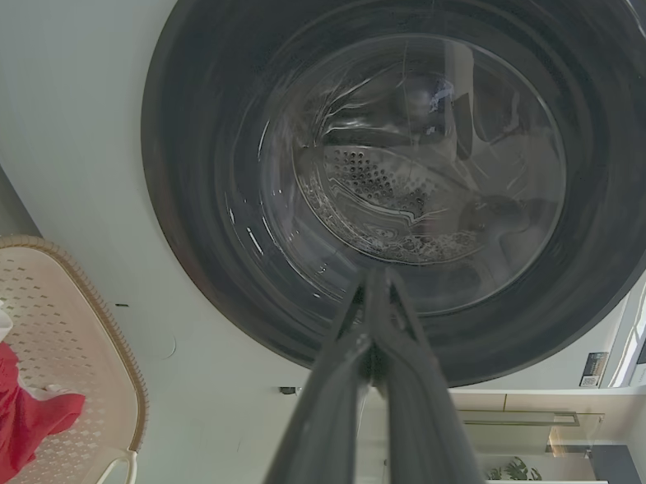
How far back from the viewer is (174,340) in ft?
1.82

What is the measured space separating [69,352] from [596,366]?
0.59 meters

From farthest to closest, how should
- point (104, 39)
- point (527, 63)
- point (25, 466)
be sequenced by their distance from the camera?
point (25, 466) > point (104, 39) > point (527, 63)

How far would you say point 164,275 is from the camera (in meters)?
0.49

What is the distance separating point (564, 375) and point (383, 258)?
0.853 ft

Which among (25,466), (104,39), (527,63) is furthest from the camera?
(25,466)

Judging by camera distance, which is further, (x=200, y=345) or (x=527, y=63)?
(x=200, y=345)

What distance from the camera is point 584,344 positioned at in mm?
412

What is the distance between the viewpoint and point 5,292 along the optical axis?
41.9 centimetres

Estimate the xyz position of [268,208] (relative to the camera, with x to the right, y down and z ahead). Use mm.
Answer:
(-53, -34, 422)

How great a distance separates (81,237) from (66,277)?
10.4cm

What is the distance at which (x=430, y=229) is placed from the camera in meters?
0.44

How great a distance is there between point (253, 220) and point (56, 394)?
315 mm

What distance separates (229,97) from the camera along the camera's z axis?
1.171ft

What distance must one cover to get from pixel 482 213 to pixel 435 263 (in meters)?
0.08

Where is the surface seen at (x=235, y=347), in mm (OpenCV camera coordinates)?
(-113, 139, 536)

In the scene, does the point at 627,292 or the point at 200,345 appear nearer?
the point at 627,292

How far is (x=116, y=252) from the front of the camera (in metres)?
0.49

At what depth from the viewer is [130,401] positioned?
0.48 meters

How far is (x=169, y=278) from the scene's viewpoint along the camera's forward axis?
0.50m

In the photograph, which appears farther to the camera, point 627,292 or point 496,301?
point 496,301

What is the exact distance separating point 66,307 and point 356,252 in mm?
305

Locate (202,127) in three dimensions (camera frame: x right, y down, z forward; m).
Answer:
(-0.103, -0.098, 0.368)
